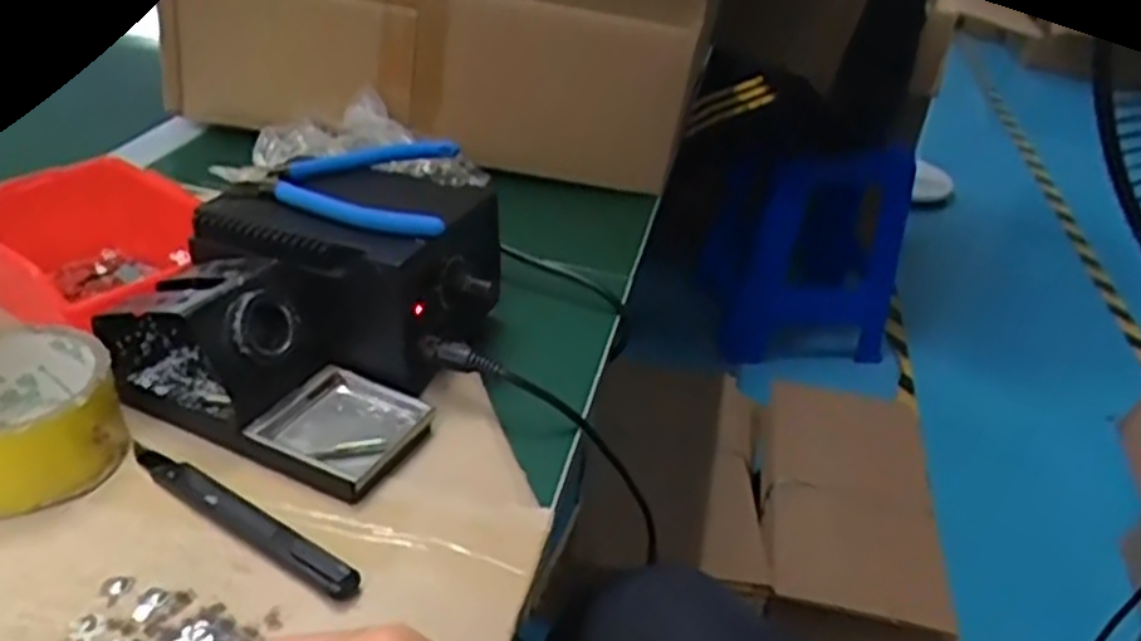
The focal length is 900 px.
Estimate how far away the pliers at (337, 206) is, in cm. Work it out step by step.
Opposite edges: (249, 183), (459, 147)
Physical span across the view ≈ 12.2 cm
Span in the image = √((459 - 249)² + (183 - 147)²) = 213 px
Distance = focal length · physical span / span in the image = 900 · 12.2 / 213 = 51.5 cm
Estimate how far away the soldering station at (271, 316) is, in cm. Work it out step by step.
Opposite edges: (91, 321), (484, 318)
Physical span across the view ≈ 21.8 cm
Span in the image = √((484 - 91)² + (321 - 318)²) = 393 px
Distance = focal length · physical span / span in the image = 900 · 21.8 / 393 = 49.9 cm
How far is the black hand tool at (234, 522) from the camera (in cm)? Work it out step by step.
Opposite edges: (133, 449), (359, 592)
Physical span across the view ≈ 12.1 cm
Span in the image = √((359 - 133)² + (592 - 449)²) = 267 px
Distance = focal length · physical span / span in the image = 900 · 12.1 / 267 = 40.8 cm
